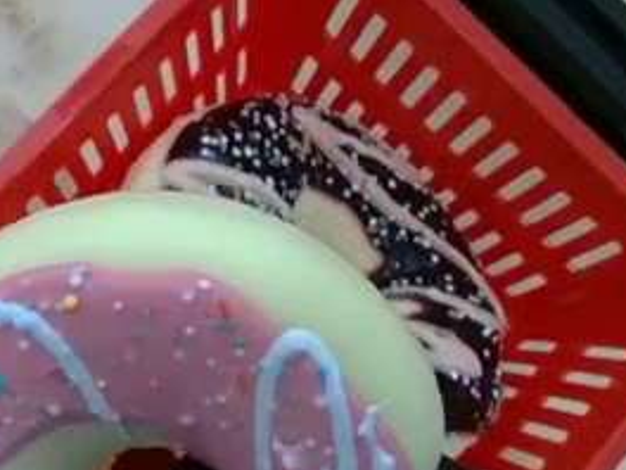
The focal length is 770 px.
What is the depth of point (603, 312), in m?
0.154
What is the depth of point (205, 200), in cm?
9.5
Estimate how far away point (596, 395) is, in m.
0.146
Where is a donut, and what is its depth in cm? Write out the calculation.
Position in the image: (273, 155)
Opposite edges: (194, 114), (496, 363)
Size in pixels = sqrt((496 - 194)**2 + (363 - 114)**2) = 391 px
True size ~ 7.4 cm
Distance = focal length * true size / size in pixels = 770 * 7.4 / 391 = 14.6 cm
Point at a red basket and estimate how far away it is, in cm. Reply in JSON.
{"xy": [342, 27], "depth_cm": 14.9}
